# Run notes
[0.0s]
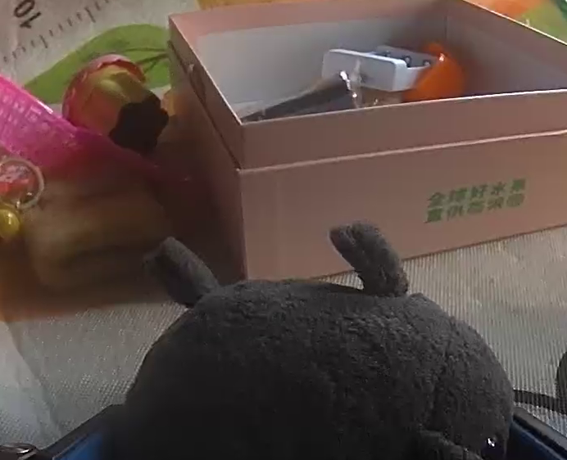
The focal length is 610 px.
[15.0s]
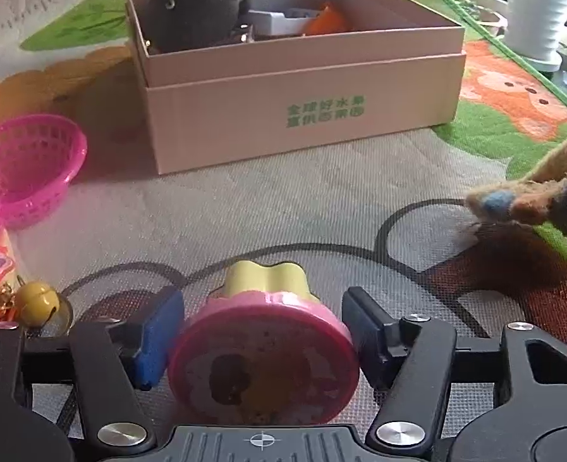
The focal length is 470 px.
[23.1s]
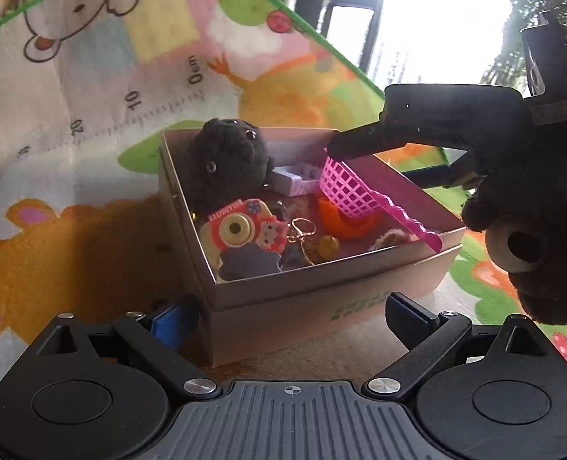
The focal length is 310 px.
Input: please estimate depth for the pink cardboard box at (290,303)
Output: In camera coordinates, the pink cardboard box at (290,303) has a depth of 14.4 centimeters.
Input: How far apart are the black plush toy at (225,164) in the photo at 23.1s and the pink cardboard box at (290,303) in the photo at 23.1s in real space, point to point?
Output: The pink cardboard box at (290,303) in the photo at 23.1s lies at a distance from the black plush toy at (225,164) in the photo at 23.1s of about 12.4 centimeters.
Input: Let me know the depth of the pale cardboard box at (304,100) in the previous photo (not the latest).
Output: The photo places the pale cardboard box at (304,100) in the previous photo (not the latest) at a depth of 25.1 centimeters.
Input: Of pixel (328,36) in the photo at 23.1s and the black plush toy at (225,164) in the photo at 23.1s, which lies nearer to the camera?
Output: Measured from the camera, the closer of pixel (328,36) in the photo at 23.1s and the black plush toy at (225,164) in the photo at 23.1s is the black plush toy at (225,164) in the photo at 23.1s.
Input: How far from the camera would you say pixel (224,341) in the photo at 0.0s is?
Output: Relative to the camera, pixel (224,341) in the photo at 0.0s sits at a depth of 10.7 centimeters.
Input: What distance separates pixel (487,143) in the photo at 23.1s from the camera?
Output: Pixel (487,143) in the photo at 23.1s lies at roughly 11.8 centimeters from the camera.
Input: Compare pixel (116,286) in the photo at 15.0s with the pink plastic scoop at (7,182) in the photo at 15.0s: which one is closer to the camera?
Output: Out of pixel (116,286) in the photo at 15.0s and the pink plastic scoop at (7,182) in the photo at 15.0s, closest to the camera is pixel (116,286) in the photo at 15.0s.
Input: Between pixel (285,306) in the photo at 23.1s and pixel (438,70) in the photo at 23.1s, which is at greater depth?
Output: Of pixel (285,306) in the photo at 23.1s and pixel (438,70) in the photo at 23.1s, the camera is farther from pixel (438,70) in the photo at 23.1s.
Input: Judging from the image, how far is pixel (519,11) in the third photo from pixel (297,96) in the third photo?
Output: Pixel (519,11) in the third photo and pixel (297,96) in the third photo sit about 185.7 centimeters from each other.
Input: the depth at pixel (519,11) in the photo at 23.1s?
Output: The z-distance from the camera to pixel (519,11) in the photo at 23.1s is 109.5 centimeters.
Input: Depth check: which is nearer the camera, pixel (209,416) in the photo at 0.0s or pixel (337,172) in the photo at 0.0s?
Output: From the camera's viewpoint, the closer of pixel (209,416) in the photo at 0.0s and pixel (337,172) in the photo at 0.0s is pixel (209,416) in the photo at 0.0s.
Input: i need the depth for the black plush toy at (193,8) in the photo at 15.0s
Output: Measured from the camera, the black plush toy at (193,8) in the photo at 15.0s is 30.7 centimeters away.
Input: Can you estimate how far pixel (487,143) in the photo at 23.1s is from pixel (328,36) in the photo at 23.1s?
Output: Taking depth into account, pixel (328,36) in the photo at 23.1s and pixel (487,143) in the photo at 23.1s are 341.6 centimeters apart.
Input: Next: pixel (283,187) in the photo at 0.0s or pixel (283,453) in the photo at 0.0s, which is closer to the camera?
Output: Between pixel (283,187) in the photo at 0.0s and pixel (283,453) in the photo at 0.0s, the one closer to the camera is pixel (283,453) in the photo at 0.0s.
